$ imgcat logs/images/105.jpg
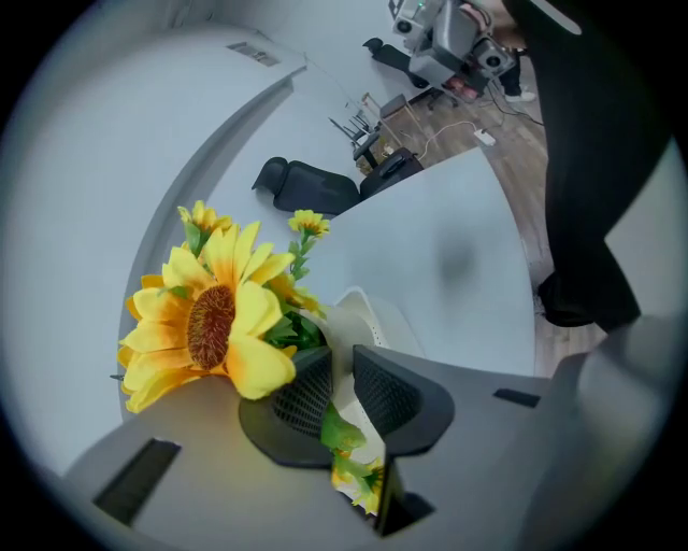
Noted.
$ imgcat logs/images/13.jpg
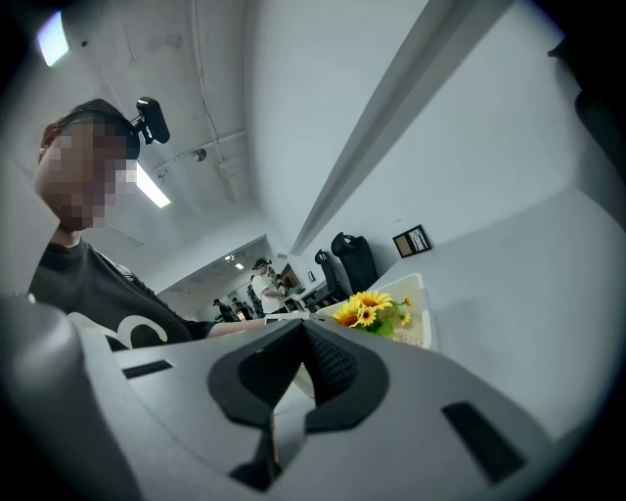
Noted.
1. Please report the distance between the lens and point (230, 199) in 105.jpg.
The camera is 73.8 cm from point (230, 199) in 105.jpg.
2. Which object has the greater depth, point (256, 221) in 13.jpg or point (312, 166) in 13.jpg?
Point (256, 221) in 13.jpg is the farther one.
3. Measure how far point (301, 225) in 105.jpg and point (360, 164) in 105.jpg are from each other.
Close to 191.8 cm.
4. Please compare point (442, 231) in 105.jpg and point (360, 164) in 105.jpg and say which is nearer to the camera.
Point (442, 231) in 105.jpg, I think.
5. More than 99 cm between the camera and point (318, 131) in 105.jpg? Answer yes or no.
Yes
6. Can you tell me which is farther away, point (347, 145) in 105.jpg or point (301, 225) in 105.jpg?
That's point (347, 145) in 105.jpg.
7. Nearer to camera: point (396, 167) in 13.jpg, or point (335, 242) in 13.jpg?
Point (396, 167) in 13.jpg is the nearer one.
